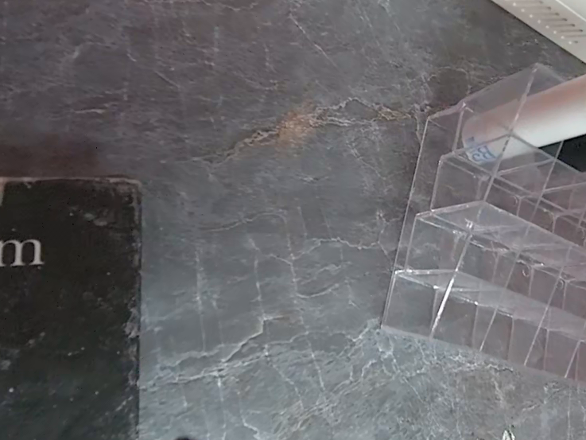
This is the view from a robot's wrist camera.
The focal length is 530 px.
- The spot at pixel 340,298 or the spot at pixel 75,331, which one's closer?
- The spot at pixel 75,331
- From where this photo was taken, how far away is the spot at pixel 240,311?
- About 0.210 metres
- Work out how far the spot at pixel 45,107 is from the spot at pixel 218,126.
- About 0.055 metres
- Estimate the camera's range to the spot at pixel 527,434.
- About 0.253 metres
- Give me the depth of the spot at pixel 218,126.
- About 0.211 metres
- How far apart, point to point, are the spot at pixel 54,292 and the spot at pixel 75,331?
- About 0.012 metres
